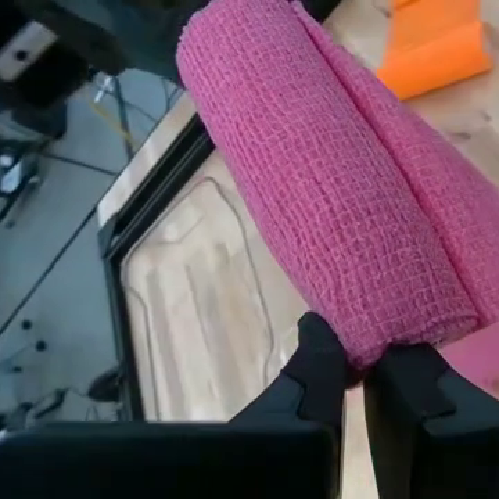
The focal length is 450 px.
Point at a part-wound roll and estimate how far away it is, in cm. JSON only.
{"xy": [337, 196], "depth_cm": 10.1}
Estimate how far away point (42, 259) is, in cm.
348.9
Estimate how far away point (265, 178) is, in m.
0.110
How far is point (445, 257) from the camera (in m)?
0.100
